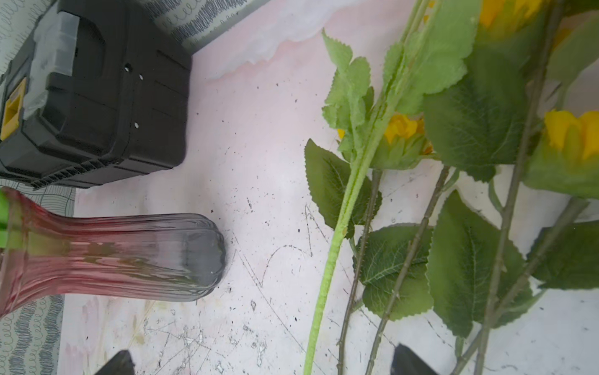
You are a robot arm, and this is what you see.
1. Can you tell how far point <84, 63> is from the camera (cm)?
Approximately 30.5 centimetres.
2. I'd like to know the distance between point <196, 96> and point <84, 63>. Report lengths in cm.
Approximately 15.7 centimetres.
3. Need the farther of point <196, 96> and point <81, 117> from the camera.
Point <196, 96>.
4. If you measured from the camera, how much farther would point <256, 365> be than point <463, 20> (cm)?
Approximately 11.8 centimetres.
5. Depth reading at point <538, 31> (cm)?
Approximately 18.6 centimetres.
6. What distance is there between point <256, 365> and point <81, 117> (cm)?
Approximately 32.9 centimetres.
7. Quick check: how far is point <238, 209> from point <538, 31> (cm)?
Approximately 28.9 centimetres.
